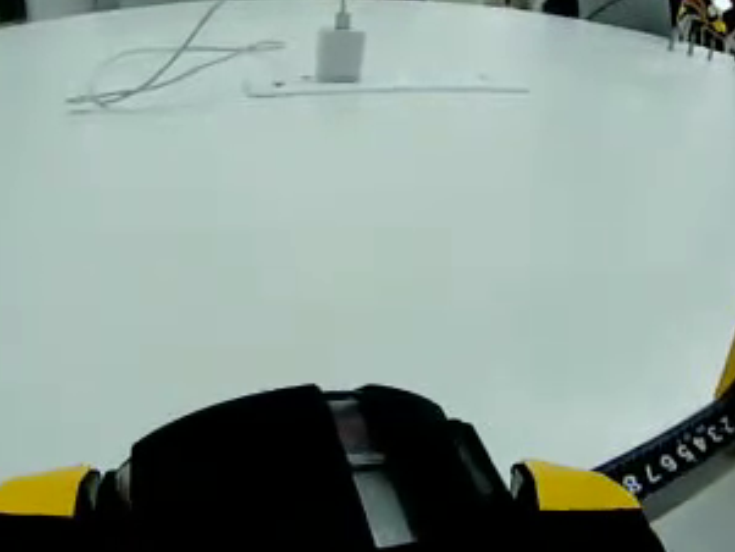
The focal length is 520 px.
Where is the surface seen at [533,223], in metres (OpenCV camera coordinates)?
(0.102, -0.031, 0.305)

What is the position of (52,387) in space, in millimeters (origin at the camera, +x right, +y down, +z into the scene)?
(-121, 46, 172)

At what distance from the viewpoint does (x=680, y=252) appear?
0.296 m

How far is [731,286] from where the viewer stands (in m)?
0.270

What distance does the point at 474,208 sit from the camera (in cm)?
31.2

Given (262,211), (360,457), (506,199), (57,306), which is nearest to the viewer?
(360,457)

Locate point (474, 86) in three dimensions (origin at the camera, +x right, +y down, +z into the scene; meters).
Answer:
(0.118, -0.200, 0.520)

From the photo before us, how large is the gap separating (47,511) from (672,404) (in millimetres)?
229

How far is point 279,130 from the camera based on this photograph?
383 mm

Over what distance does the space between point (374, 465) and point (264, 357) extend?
131mm

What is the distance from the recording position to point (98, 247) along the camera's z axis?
0.799ft

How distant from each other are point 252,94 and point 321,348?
312 mm

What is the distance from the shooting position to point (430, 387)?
20.1 cm

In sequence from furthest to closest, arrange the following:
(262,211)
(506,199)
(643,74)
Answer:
(643,74) > (506,199) > (262,211)

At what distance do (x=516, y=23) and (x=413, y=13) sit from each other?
23.0 cm

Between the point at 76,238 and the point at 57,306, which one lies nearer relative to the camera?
the point at 57,306

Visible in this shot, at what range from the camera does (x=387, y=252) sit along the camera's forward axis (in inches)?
10.50

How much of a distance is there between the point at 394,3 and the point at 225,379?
3.259 feet

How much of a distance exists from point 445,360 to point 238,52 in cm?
49.8

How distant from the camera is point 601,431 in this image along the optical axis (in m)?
0.187

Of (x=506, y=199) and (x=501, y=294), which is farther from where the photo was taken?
(x=506, y=199)

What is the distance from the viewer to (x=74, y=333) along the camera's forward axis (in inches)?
7.68

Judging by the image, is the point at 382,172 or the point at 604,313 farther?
the point at 382,172
